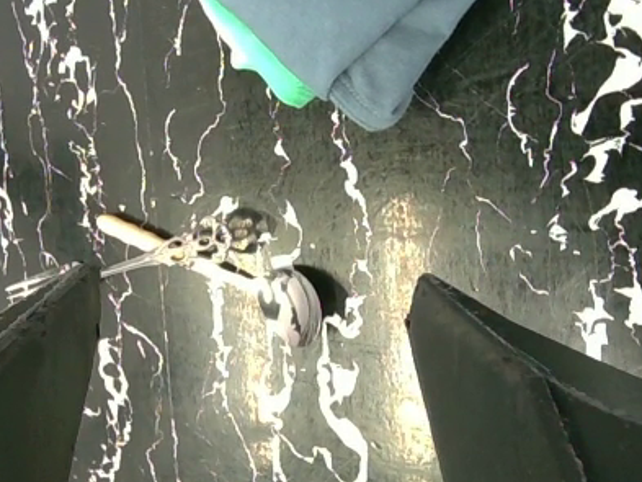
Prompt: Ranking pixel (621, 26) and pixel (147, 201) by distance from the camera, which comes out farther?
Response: Pixel (147, 201).

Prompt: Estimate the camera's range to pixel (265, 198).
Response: Approx. 33.2 centimeters.

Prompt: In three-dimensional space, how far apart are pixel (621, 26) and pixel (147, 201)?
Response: Approx. 25.8 centimeters.

